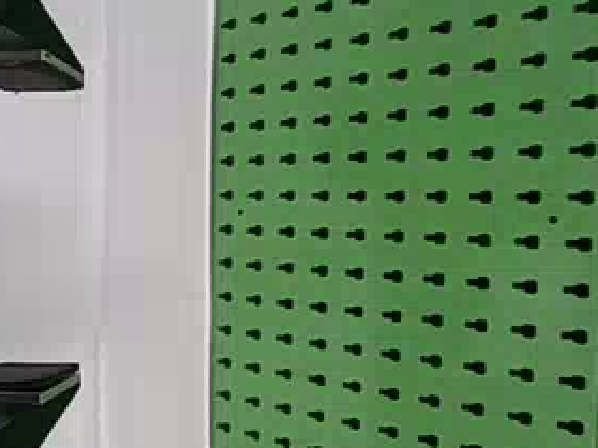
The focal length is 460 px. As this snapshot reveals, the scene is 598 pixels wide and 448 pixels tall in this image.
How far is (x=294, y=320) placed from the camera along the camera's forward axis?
2.097 feet

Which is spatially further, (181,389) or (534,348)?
(181,389)

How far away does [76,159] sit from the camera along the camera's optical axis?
0.475m

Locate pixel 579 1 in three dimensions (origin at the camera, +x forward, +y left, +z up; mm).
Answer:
(488, -295, 235)

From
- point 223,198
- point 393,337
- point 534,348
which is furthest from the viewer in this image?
point 223,198

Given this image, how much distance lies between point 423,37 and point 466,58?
0.058m

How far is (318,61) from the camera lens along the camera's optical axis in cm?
61.5

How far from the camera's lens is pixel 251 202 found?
0.664m

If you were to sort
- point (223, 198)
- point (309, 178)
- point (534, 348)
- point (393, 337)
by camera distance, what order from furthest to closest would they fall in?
1. point (223, 198)
2. point (309, 178)
3. point (393, 337)
4. point (534, 348)

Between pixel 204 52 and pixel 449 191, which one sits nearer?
pixel 449 191

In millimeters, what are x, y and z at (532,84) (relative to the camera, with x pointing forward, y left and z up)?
(509, -256, 153)

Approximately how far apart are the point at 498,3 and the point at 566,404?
1.476 ft

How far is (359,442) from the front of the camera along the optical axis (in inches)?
23.71

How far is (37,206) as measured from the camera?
437 millimetres

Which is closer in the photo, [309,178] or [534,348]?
[534,348]

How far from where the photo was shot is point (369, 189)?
590 mm

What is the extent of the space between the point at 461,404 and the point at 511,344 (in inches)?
3.70

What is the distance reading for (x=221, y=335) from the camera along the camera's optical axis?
69.0cm

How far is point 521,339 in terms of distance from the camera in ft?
1.704

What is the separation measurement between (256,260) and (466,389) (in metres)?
0.318

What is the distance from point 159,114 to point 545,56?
455 millimetres

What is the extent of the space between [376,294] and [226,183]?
27.0 centimetres

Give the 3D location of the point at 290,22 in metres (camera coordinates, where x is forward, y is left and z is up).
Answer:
(0.631, 0.012, 0.275)
